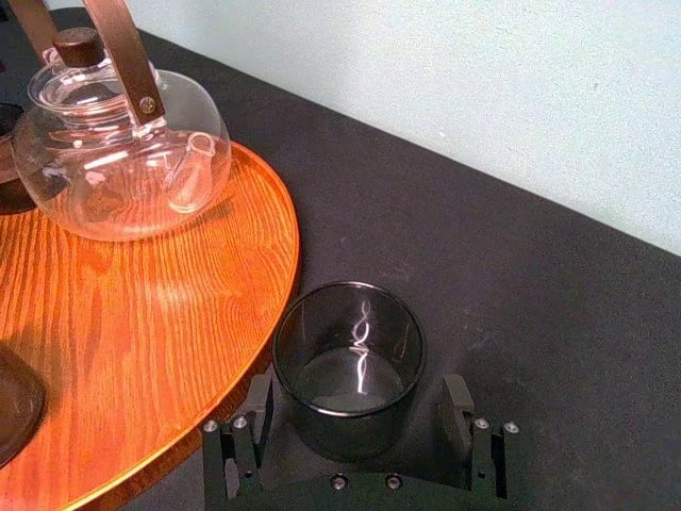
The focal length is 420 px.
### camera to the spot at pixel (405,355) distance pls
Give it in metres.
0.207

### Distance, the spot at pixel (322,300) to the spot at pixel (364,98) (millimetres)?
264

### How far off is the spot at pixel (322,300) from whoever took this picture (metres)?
0.209

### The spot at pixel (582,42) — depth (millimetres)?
256

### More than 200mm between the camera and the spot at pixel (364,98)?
Yep

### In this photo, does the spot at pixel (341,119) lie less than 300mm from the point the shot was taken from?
Nope

